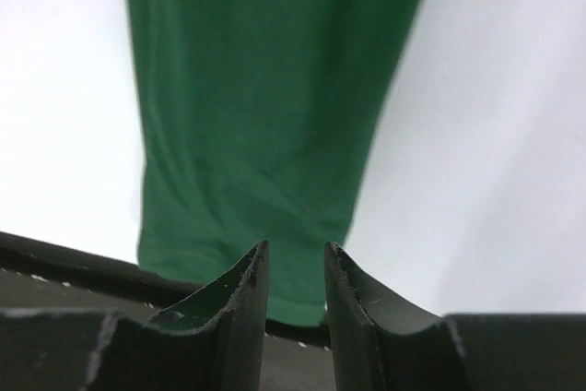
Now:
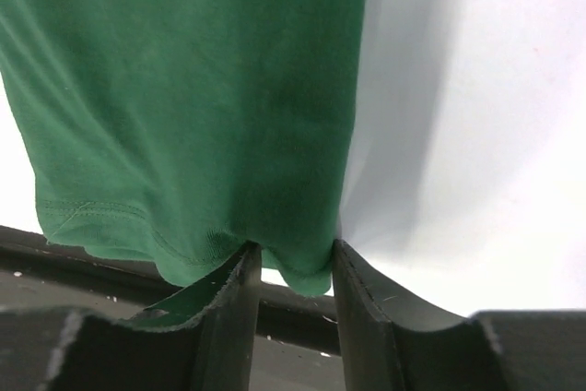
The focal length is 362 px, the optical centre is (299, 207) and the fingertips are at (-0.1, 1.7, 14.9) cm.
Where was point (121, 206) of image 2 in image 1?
[196, 248]
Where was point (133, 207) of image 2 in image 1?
[205, 250]
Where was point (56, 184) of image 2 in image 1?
[156, 233]
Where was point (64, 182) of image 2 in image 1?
[162, 232]
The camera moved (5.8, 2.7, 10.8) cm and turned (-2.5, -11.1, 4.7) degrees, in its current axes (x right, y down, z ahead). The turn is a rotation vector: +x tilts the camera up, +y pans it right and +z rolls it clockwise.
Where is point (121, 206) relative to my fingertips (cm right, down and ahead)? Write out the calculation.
Match in image 1: (196, 248)
Lens distortion: small
Without the rotation = (196, 248) rotated by (2.5, 11.1, -4.7) degrees = (272, 236)
Parallax in x = 272 − 121 = 151 px
Pixels from centre = 272 − 299 = -27 px
Depth = (focal length × move right − pixels from centre × move ahead) / parallax = (362 × 5.8 − (-27) × 10.8) / 151 = (2099.6 − (-291.6)) / 151 = 2391.2 / 151 = 15.8 cm
Right of the camera = (x − centre x) × depth / focal length = (121 − 299) × 15.8 / 362 = -7.8 cm
Down from the camera = (y − centre y) × depth / focal length = (206 − 207) × 15.8 / 362 = 0.0 cm
Offset = (right, down, depth) − fingertips = (-7.8, 0.0, 15.8) − (-0.1, 1.7, 14.9) = (-7.7, -1.7, 0.9) cm
If I closed now, would that point be between the fingertips? no
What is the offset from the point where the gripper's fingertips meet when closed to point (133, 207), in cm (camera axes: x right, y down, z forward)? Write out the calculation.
Match in image 1: (205, 250)
Lens distortion: small
Without the rotation = (205, 250) rotated by (2.5, 11.1, -4.7) degrees = (280, 237)
Parallax in x = 280 − 133 = 147 px
Pixels from centre = 280 − 299 = -19 px
Depth = (focal length × move right − pixels from centre × move ahead) / parallax = (362 × 5.8 − (-19) × 10.8) / 147 = (2099.6 − (-205.2)) / 147 = 2304.8 / 147 = 15.7 cm
Right of the camera = (x − centre x) × depth / focal length = (133 − 299) × 15.7 / 362 = -7.2 cm
Down from the camera = (y − centre y) × depth / focal length = (207 − 207) × 15.7 / 362 = 0.0 cm
Offset = (right, down, depth) − fingertips = (-7.2, 0.0, 15.7) − (-0.1, 1.7, 14.9) = (-7.1, -1.7, 0.8) cm
If I closed now, would that point be between the fingertips? no
